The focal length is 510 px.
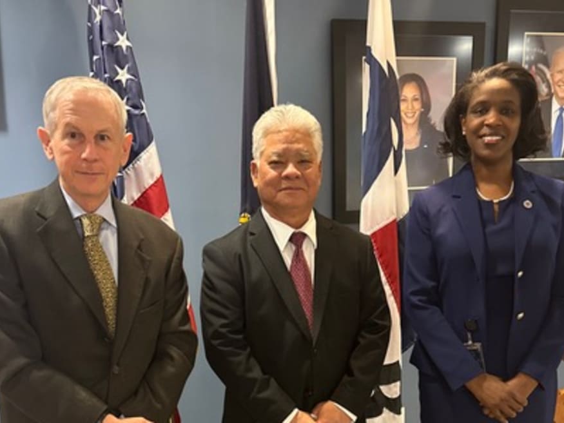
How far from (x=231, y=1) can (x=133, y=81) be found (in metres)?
0.62

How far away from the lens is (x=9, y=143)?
198cm

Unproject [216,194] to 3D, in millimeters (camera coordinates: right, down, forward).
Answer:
(-283, -73, 2192)

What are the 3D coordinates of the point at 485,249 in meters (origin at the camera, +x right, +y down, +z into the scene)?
(0.60, 0.11, 1.51)

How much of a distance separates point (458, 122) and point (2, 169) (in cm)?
170

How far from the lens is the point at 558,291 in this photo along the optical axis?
1571 mm

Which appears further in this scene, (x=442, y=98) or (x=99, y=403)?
(x=442, y=98)

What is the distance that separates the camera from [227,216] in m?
2.22

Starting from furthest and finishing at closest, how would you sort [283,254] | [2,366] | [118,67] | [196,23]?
[196,23], [118,67], [283,254], [2,366]

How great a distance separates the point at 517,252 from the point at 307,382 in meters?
0.71

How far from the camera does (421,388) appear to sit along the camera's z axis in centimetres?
166

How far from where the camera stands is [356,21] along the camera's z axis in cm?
217

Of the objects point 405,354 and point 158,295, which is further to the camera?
point 405,354

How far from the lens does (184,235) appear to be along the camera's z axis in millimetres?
2187

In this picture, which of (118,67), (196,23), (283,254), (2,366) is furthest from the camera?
(196,23)

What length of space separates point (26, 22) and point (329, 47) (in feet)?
3.98

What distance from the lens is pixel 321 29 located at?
2186 mm

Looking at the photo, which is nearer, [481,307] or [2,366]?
[2,366]

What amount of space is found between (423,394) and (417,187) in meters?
0.99

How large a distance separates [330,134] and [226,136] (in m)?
0.45

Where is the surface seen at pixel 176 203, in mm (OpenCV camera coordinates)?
(-448, -34, 2169)

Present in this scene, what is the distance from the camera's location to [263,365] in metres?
1.42

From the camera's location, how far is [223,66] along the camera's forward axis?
2132 millimetres
